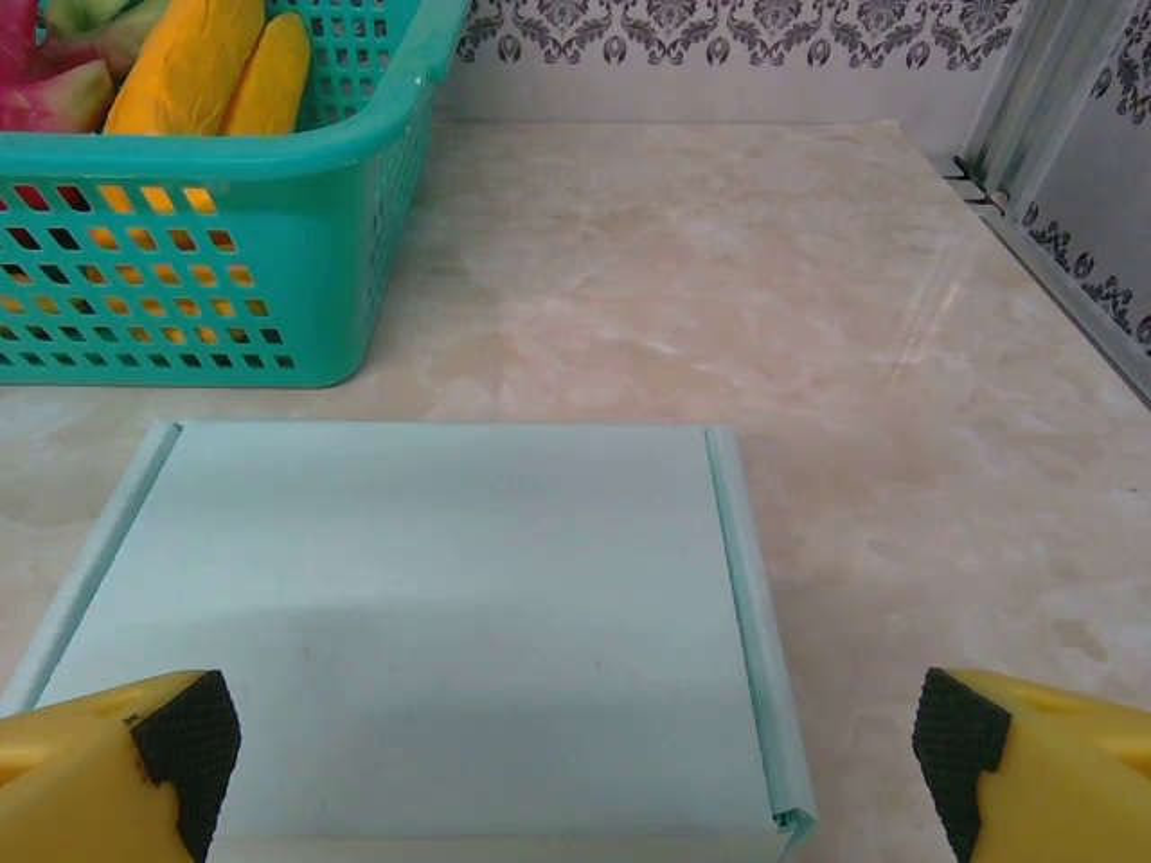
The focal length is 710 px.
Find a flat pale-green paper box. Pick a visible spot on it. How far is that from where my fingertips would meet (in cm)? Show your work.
Where the fingertips would meet: pixel (580, 706), depth ≈ 9.3 cm
Flat pale-green paper box: pixel (432, 612), depth ≈ 14.9 cm
Forward = object depth − fingertip depth = 14.9 − 9.3 = 5.6 cm
Right of the fingertips ≈ -3.1 cm
Down from the fingertips ≈ 0.1 cm
Distance = √(forward² + right² + down²) = √(5.6² + (-3.1)² + 0.1²) = 6.4 cm
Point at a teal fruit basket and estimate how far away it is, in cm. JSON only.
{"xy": [218, 252], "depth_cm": 19.5}
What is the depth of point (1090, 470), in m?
0.241
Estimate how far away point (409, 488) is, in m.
0.172
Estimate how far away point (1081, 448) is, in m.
0.248
